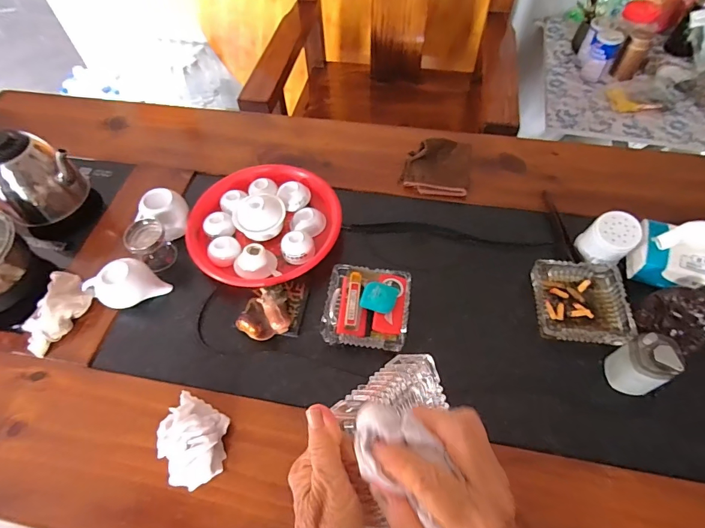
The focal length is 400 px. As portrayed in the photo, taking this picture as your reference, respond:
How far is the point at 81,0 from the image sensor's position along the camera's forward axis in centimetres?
178.4

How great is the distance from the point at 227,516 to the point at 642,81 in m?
1.45

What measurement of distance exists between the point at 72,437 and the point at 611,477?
67.7 cm

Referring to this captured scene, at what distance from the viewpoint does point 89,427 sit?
21.03 inches

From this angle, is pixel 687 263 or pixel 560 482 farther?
pixel 687 263

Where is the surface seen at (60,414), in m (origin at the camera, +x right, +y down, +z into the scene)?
(-0.393, 0.204, 0.544)

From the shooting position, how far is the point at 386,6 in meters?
1.25

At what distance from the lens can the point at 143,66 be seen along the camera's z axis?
6.185 ft

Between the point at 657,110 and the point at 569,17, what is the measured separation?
510mm

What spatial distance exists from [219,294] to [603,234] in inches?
23.28

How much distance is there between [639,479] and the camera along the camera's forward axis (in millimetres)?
470

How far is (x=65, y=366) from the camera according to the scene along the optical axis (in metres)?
0.59

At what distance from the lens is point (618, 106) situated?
1072mm

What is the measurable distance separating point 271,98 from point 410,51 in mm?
556

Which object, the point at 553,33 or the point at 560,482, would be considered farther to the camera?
the point at 553,33

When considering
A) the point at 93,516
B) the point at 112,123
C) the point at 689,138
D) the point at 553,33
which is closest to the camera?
the point at 93,516

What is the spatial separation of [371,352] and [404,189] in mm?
316

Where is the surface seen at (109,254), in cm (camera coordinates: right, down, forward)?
(-47.0, -1.9, 77.9)

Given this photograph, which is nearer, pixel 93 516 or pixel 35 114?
pixel 93 516

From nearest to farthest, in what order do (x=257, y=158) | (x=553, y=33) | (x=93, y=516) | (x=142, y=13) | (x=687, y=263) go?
(x=93, y=516) → (x=687, y=263) → (x=257, y=158) → (x=553, y=33) → (x=142, y=13)

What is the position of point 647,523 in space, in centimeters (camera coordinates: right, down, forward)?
(33.3, 29.3, 45.5)

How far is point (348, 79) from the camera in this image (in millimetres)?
1476

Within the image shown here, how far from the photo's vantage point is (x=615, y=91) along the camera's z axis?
3.631ft
